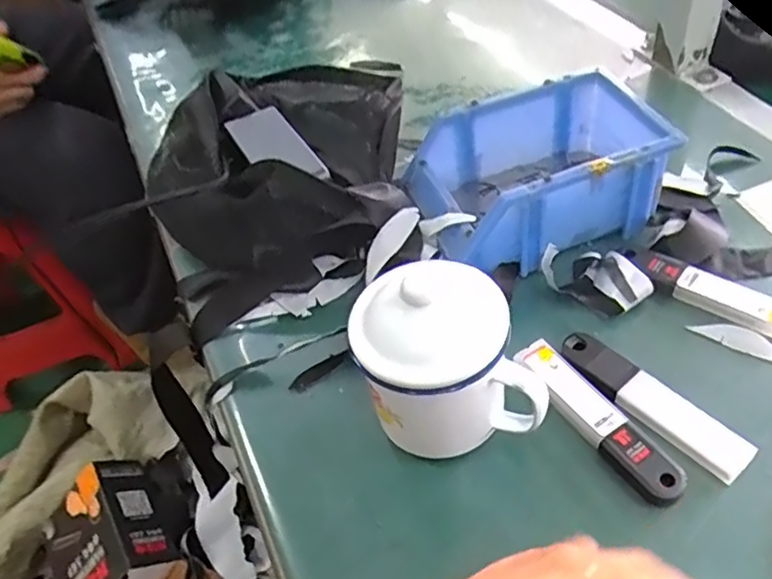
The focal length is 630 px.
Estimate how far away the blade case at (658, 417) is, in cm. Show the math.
Edge pixels: (563, 339), (745, 469)
True size ~ 13.5 cm
Size in pixels = sqrt((745 - 563)**2 + (469 - 339)**2) = 224 px
Distance from the camera = focal length * true size / size in pixels = 630 * 13.5 / 224 = 38.0 cm
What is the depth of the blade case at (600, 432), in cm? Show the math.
Edge pixels: (526, 347), (679, 498)
True size ~ 13.0 cm
Size in pixels = sqrt((679 - 526)**2 + (498 - 347)**2) = 215 px
Distance from the camera = focal length * true size / size in pixels = 630 * 13.0 / 215 = 38.1 cm
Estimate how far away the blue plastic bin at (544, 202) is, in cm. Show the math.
Edge pixels: (423, 217), (673, 125)
True size ~ 20.2 cm
Size in pixels = sqrt((673 - 423)**2 + (217 - 125)**2) = 266 px
Distance from the camera = focal length * true size / size in pixels = 630 * 20.2 / 266 = 47.8 cm
